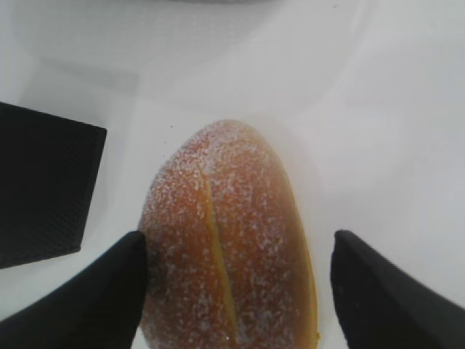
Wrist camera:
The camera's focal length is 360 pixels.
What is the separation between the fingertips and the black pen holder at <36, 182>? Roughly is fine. approximately 11 cm
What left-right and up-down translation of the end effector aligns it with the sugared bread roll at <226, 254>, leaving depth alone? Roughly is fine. left 0 cm and up 1 cm
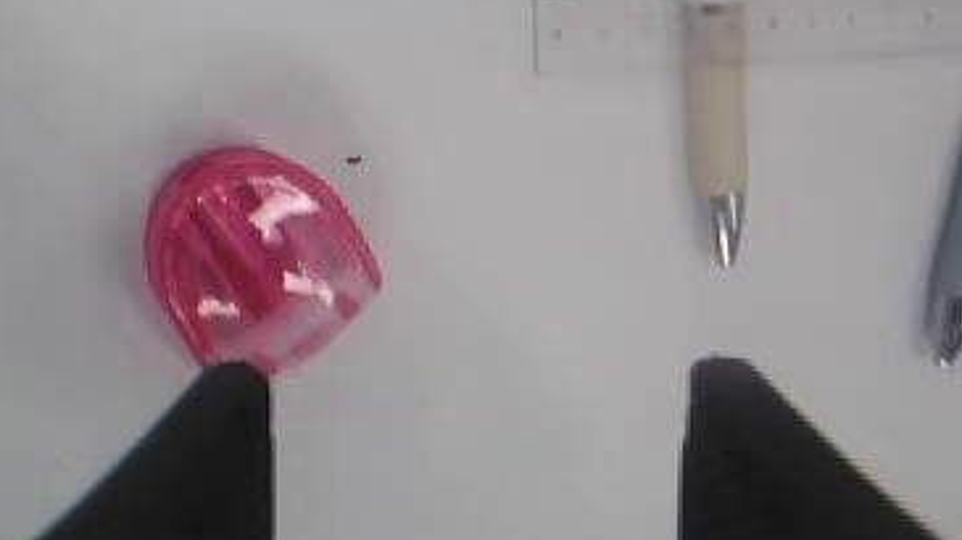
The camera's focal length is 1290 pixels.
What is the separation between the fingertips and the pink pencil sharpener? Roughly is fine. approximately 11 cm
